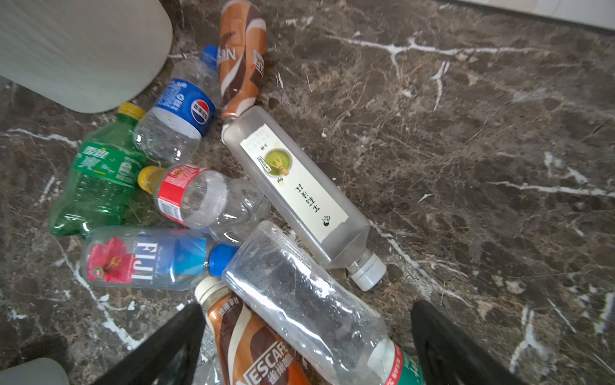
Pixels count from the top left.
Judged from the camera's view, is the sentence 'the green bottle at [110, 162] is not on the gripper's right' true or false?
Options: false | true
true

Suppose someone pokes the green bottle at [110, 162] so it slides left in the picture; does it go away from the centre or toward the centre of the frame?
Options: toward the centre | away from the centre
away from the centre

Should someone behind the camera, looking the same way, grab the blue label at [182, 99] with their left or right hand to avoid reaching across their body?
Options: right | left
left

